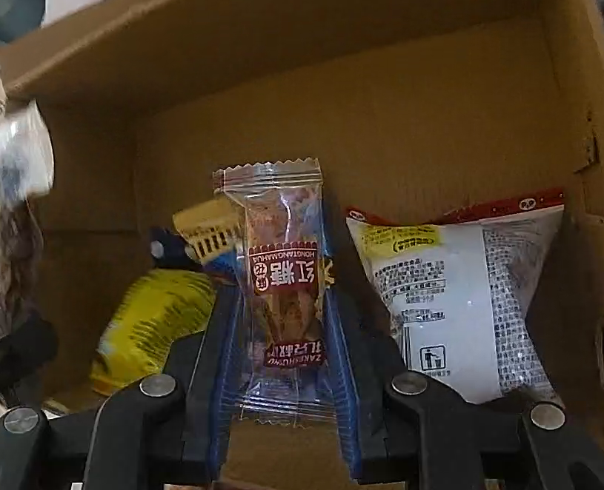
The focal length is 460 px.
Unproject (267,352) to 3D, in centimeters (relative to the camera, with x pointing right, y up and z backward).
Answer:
(-0.9, -3.0, -12.3)

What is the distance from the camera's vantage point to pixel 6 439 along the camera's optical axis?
0.204 feet

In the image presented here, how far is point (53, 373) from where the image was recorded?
9.03 inches

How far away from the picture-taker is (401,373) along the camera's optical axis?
0.09 m

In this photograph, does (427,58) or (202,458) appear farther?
(427,58)

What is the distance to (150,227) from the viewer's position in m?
0.29

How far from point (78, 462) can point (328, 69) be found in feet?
0.70

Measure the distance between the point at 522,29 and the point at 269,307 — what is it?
0.17 m

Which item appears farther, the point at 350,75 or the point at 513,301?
the point at 350,75

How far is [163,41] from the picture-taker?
0.600 ft

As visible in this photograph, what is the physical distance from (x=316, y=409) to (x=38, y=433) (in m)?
0.07

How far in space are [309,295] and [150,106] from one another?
0.21 metres

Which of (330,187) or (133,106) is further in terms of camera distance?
(133,106)

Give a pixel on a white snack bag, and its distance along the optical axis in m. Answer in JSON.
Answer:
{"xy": [458, 306], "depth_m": 0.146}

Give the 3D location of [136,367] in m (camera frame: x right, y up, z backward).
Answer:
(-0.080, -0.062, -0.211)

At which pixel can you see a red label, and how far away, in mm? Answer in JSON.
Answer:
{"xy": [284, 276], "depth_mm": 123}

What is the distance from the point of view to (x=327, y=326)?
0.11 m

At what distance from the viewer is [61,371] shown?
23.5 centimetres

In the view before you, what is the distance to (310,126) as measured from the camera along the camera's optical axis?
9.25 inches

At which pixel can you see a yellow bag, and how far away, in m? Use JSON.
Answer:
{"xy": [147, 320], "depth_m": 0.219}
